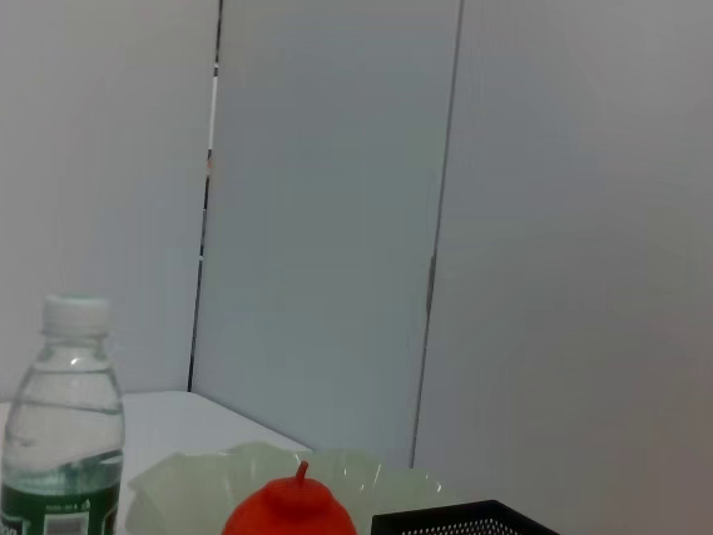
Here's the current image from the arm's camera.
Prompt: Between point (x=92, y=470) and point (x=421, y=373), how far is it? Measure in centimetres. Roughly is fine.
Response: Estimated: 33 centimetres.

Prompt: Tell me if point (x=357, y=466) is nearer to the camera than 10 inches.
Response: no

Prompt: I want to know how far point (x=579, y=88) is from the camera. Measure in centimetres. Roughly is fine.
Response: Maybe 55 centimetres.

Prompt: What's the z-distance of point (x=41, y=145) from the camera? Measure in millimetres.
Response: 828 millimetres, roughly.

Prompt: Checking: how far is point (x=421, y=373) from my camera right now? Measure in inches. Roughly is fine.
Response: The depth is 26 inches.

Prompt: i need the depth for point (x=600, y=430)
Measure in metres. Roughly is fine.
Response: It's 0.53 metres away.

